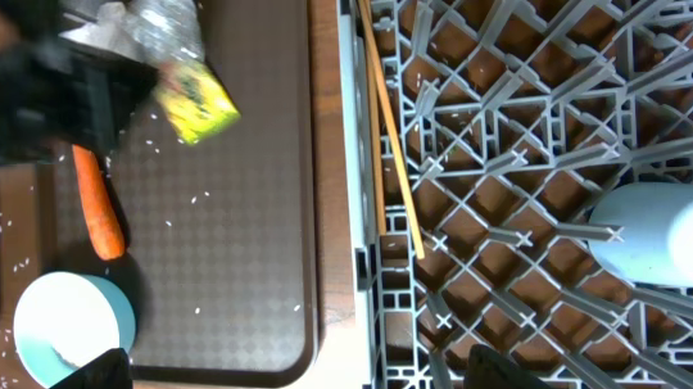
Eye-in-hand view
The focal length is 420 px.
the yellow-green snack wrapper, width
It's about 6.1 cm across.
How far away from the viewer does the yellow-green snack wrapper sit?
Depth: 39.5 cm.
